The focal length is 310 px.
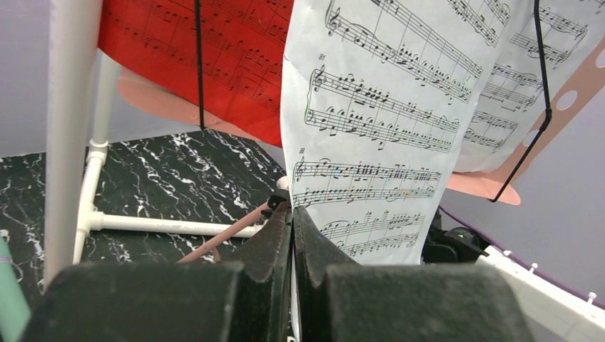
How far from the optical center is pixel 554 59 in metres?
0.258

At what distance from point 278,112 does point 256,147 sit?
2.581 feet

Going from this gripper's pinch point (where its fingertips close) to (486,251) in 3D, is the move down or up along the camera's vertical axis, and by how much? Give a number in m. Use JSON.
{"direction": "down", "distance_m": 0.099}

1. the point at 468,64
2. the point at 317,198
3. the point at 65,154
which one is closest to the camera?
the point at 317,198

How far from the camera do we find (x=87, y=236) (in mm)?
528

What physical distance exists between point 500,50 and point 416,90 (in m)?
0.111

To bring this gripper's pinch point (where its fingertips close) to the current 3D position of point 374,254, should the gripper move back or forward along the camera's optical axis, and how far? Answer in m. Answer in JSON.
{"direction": "forward", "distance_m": 0.078}

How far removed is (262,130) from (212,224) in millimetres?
478

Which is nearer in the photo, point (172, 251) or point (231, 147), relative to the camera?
point (172, 251)

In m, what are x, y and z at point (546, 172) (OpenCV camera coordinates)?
(0.505, -0.004, 0.616)

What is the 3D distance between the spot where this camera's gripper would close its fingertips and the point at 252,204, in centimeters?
65.9

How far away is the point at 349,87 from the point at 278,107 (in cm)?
8.4

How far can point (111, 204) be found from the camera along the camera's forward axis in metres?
0.615

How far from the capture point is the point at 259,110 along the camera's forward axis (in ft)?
0.744

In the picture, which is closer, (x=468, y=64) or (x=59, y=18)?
(x=59, y=18)

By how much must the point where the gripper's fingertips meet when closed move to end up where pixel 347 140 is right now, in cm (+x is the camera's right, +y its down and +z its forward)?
(2.9, -3.6, 1.6)

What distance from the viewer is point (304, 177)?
151 millimetres

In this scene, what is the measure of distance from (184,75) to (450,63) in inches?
7.12

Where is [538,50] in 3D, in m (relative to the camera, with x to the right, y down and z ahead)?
(0.199, -0.101, 0.250)

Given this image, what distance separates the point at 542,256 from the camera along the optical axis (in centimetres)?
65.4

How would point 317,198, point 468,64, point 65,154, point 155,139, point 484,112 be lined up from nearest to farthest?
point 317,198
point 468,64
point 65,154
point 484,112
point 155,139

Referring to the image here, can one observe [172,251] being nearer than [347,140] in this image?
No

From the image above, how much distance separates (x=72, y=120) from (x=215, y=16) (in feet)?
0.434

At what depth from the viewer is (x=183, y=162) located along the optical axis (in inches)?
31.56

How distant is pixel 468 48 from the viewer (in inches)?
8.20

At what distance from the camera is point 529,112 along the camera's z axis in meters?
0.285

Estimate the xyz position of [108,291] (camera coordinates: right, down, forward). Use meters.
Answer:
(-0.020, 0.012, 0.032)
